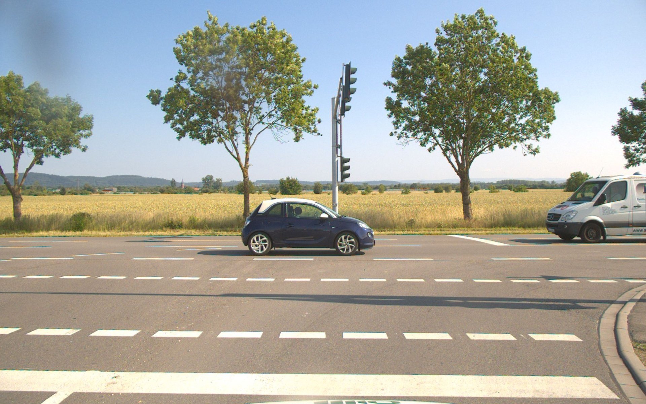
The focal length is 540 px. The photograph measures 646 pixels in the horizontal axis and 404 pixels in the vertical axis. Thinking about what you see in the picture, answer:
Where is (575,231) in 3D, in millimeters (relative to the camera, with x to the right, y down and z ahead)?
(8497, 1068, 18687)

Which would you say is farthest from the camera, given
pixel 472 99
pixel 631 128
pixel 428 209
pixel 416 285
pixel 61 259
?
pixel 428 209

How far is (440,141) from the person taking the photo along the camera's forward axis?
3485 cm

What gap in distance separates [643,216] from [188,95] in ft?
83.6

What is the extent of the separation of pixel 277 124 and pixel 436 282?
2634cm

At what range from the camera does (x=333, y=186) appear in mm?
25737

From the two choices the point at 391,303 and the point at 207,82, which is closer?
the point at 391,303

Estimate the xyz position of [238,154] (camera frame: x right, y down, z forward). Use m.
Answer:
(-5.57, -2.63, 33.63)

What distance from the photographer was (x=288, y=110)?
31.7 m

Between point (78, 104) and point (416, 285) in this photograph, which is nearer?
point (416, 285)

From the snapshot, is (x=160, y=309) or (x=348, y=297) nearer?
(x=160, y=309)

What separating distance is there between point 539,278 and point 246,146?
25.7m

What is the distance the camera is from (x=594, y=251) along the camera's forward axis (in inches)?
610

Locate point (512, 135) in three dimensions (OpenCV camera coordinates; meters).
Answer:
(10.55, -3.43, 31.07)

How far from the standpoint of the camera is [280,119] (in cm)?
3482

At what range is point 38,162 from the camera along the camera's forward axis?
1483 inches

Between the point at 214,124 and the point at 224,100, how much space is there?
4.16m

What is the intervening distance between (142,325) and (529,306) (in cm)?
508

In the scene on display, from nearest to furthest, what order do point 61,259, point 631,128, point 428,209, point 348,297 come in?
1. point 348,297
2. point 61,259
3. point 631,128
4. point 428,209

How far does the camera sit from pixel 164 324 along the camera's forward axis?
21.6 feet

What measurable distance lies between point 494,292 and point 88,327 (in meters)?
5.94

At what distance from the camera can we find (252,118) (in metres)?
33.7

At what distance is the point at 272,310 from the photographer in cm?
731
